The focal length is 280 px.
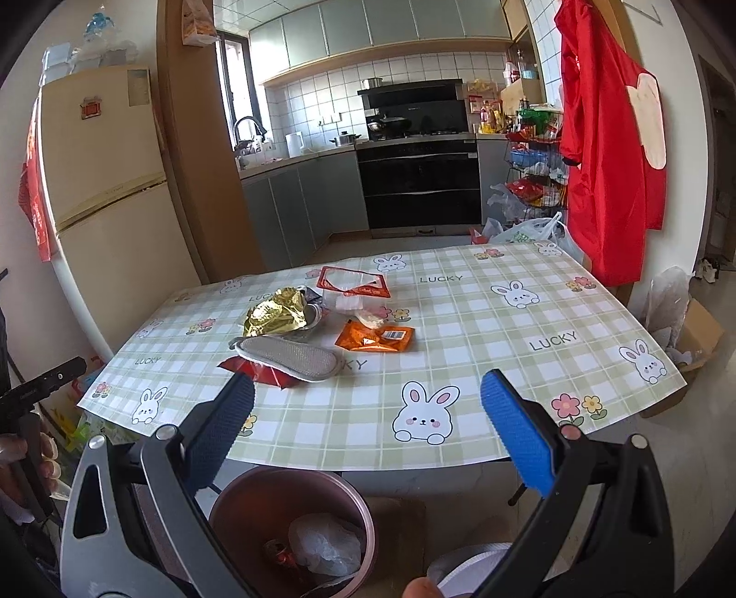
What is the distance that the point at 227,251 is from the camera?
106.8 cm

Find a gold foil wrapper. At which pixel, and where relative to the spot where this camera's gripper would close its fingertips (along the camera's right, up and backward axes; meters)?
(276, 314), offset (-0.160, 0.003, -0.343)

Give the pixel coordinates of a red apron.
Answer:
(607, 152)

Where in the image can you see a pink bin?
(285, 497)

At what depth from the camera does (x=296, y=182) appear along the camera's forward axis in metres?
1.759

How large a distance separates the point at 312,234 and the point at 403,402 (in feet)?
5.990

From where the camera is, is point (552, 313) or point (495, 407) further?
point (552, 313)

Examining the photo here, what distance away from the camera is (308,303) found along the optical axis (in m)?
0.523

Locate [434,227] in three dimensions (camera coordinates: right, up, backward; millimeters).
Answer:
(520, 540, -2174)

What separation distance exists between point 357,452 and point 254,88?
3.029 meters

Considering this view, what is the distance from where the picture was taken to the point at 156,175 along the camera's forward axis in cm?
72.1

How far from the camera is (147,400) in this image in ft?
1.263

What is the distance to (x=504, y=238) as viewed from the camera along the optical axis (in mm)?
1318

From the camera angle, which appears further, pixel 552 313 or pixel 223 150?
pixel 223 150

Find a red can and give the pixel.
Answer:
[278,550]

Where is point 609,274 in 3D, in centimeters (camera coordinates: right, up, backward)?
(66.1, 5.5, -56.7)

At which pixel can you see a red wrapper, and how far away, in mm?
(260, 371), 398 mm

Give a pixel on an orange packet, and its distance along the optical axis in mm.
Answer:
(377, 339), 439 mm

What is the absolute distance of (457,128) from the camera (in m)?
2.060

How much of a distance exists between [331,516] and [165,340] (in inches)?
21.94

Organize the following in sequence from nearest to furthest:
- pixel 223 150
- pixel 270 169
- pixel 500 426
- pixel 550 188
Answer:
pixel 500 426 → pixel 223 150 → pixel 550 188 → pixel 270 169

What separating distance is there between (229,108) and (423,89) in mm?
1719

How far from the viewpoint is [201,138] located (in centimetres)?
84.4
